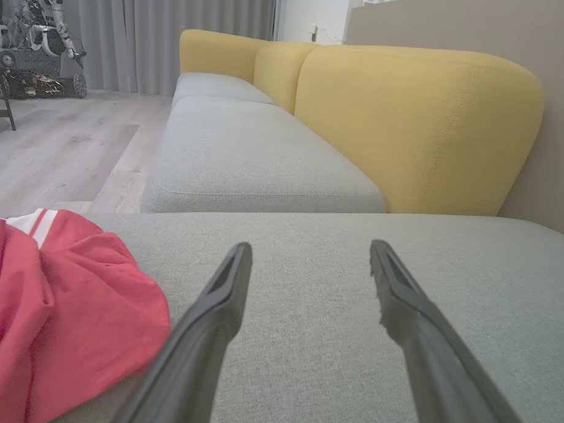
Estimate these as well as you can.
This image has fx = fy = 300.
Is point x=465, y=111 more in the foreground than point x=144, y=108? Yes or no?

Yes.

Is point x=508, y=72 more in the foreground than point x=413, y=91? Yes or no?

Yes.

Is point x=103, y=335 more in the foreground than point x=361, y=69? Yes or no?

Yes.

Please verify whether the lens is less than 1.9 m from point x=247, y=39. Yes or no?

No.

